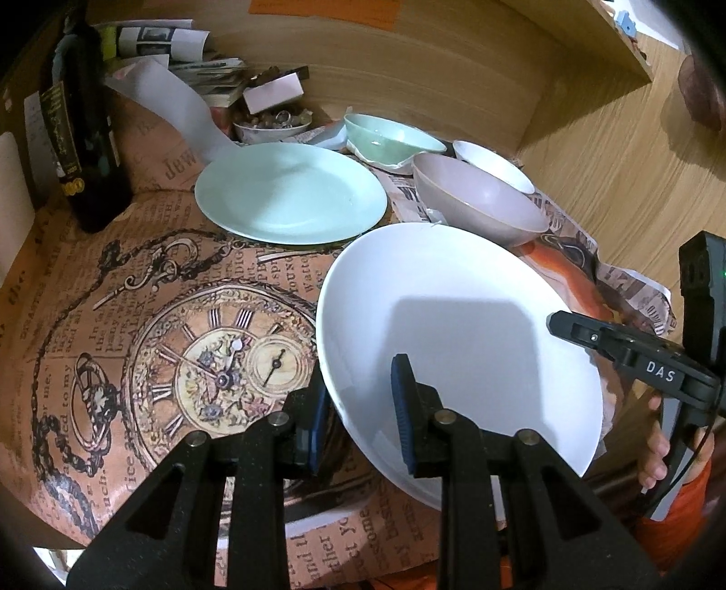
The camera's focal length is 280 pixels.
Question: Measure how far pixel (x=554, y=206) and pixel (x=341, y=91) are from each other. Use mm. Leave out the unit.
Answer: 392

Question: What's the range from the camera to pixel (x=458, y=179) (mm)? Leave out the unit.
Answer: 297

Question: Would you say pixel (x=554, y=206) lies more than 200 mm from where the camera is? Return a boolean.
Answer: True

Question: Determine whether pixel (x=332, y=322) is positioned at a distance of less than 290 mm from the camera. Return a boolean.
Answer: True

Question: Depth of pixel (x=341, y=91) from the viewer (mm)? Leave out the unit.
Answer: 334

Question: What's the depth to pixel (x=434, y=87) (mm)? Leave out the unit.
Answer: 345

